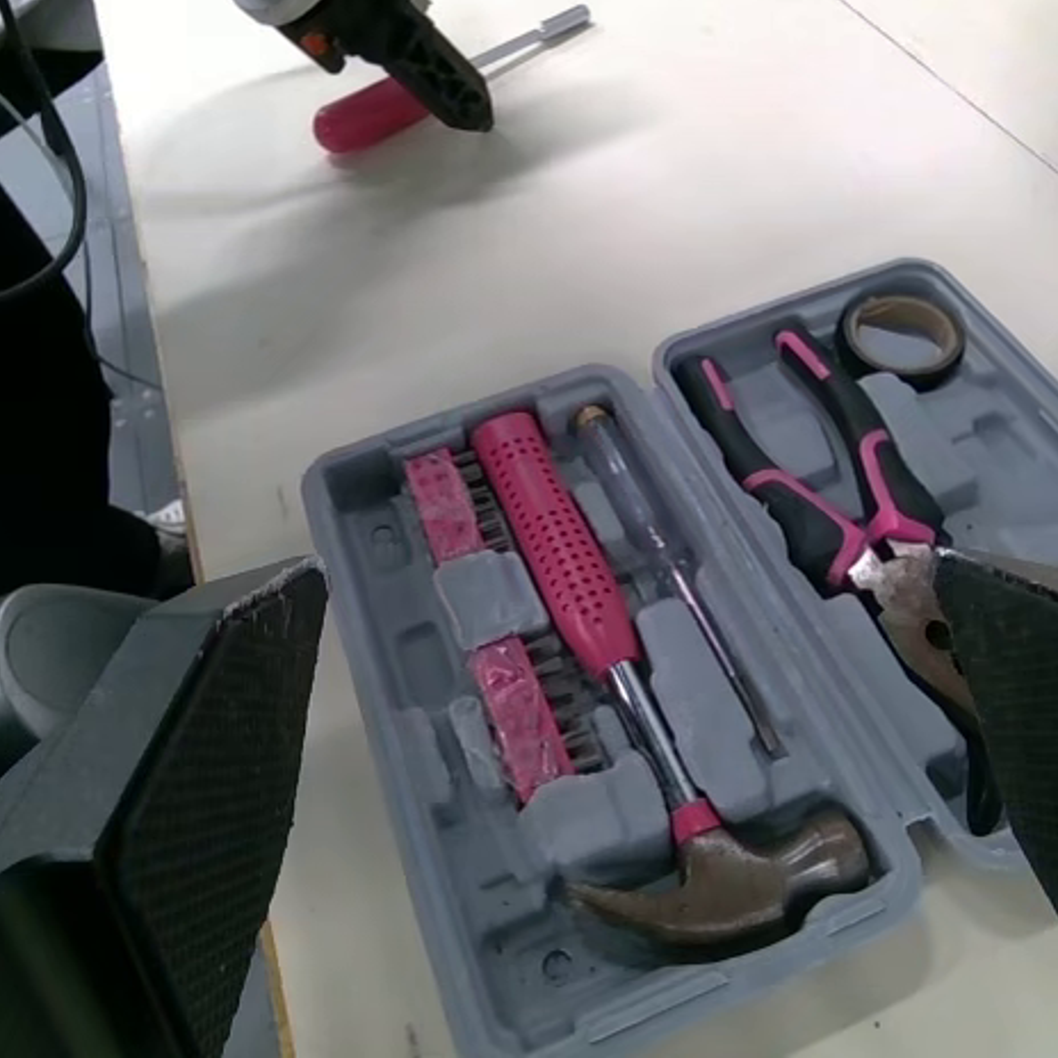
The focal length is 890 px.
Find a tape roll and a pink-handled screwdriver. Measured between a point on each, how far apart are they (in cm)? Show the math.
Tape roll: at (899, 315), depth ≈ 33.0 cm
Pink-handled screwdriver: at (356, 121), depth ≈ 42.9 cm
Gap in the image plane ≈ 25.2 cm
Depth gap = 42.9 - 33.0 = 9.9 cm
Total distance = √(gap in the image plane² + depth gap²) = √(25.2² + 9.9²) = 27.1 cm
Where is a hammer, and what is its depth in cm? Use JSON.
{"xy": [737, 892], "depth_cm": 21.6}
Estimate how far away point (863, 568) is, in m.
0.27
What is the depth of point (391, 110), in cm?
43.5
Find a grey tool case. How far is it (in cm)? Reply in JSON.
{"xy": [1040, 470], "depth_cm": 28.6}
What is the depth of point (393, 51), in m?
0.39
